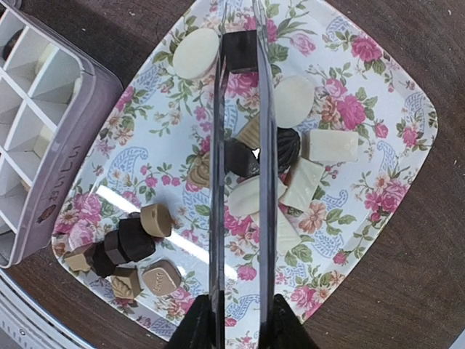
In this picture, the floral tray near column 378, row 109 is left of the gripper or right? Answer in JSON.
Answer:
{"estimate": "right"}
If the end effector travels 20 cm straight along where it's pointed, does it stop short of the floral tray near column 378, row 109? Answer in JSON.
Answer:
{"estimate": false}
